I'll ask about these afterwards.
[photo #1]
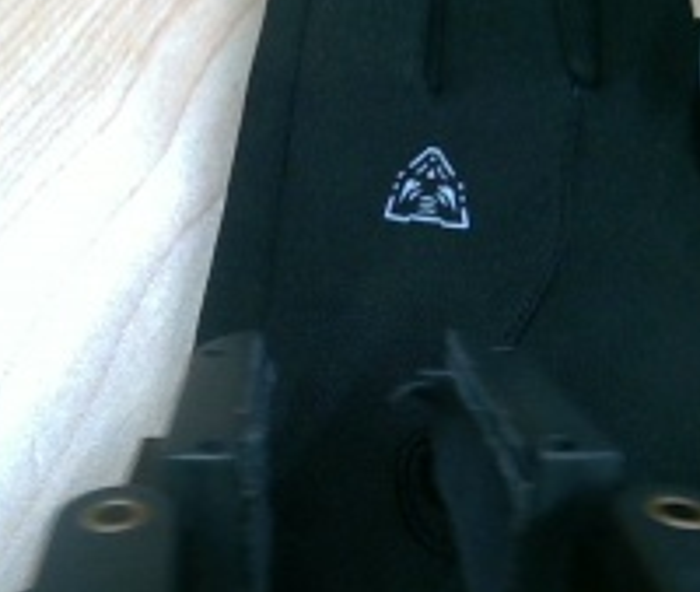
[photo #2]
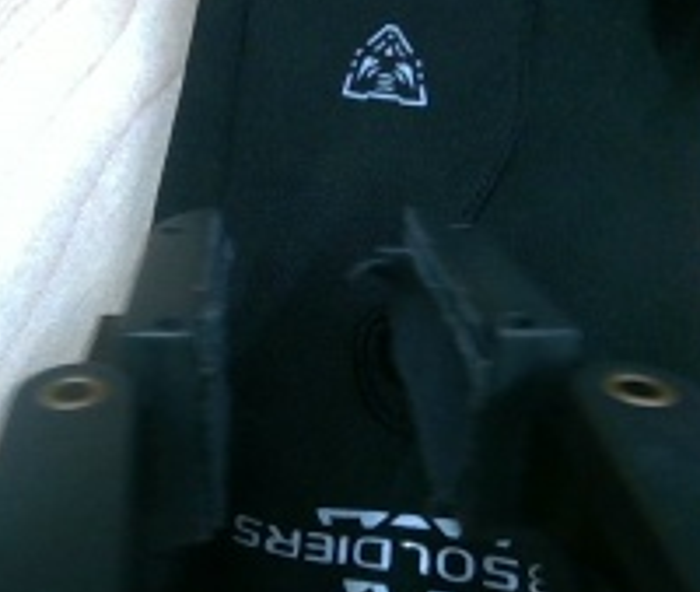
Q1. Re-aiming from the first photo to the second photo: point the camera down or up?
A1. down

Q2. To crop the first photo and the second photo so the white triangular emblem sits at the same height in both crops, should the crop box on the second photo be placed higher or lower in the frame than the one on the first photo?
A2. higher

